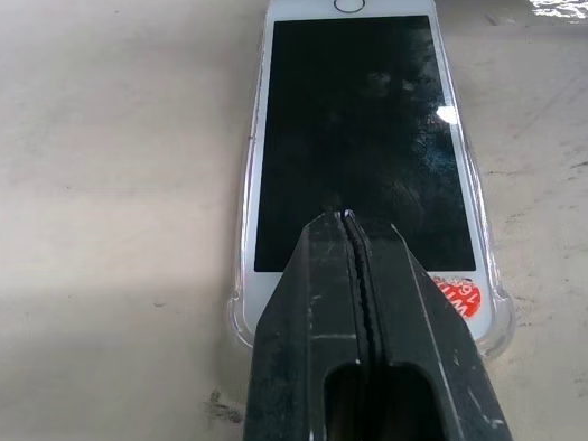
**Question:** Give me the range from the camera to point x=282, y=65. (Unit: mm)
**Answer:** 139

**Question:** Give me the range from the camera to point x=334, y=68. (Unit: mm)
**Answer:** 135

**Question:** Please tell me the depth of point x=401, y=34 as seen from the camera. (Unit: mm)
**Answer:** 140

